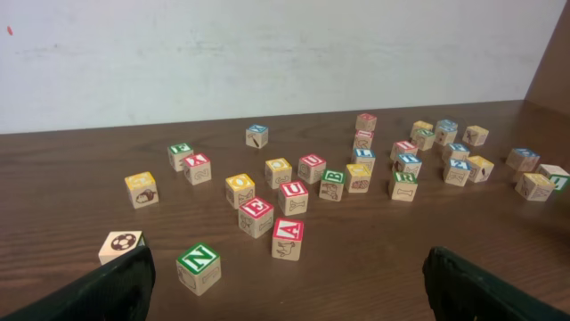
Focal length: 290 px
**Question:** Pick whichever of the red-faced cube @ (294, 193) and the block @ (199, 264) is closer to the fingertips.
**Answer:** The block.

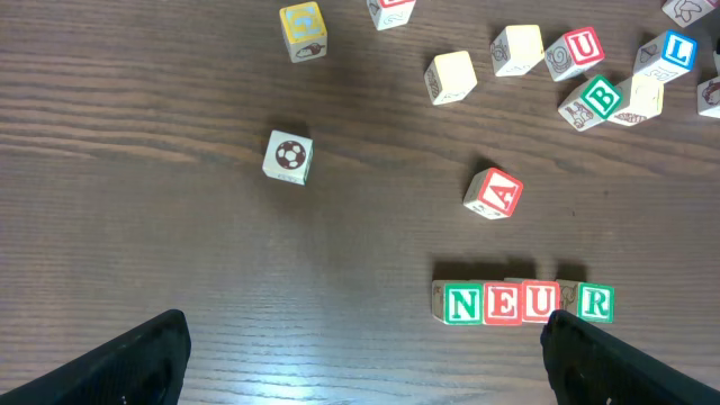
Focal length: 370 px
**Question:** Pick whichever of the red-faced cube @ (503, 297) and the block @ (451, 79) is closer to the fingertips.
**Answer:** The red-faced cube.

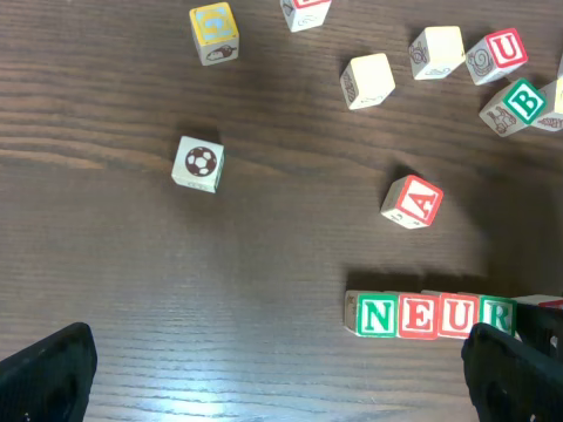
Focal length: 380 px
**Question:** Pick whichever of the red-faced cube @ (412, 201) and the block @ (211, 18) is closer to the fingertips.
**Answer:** The red-faced cube.

